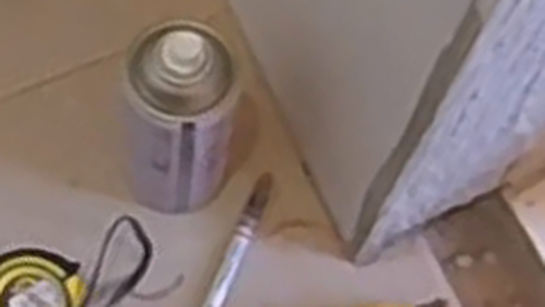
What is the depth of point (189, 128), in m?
0.746
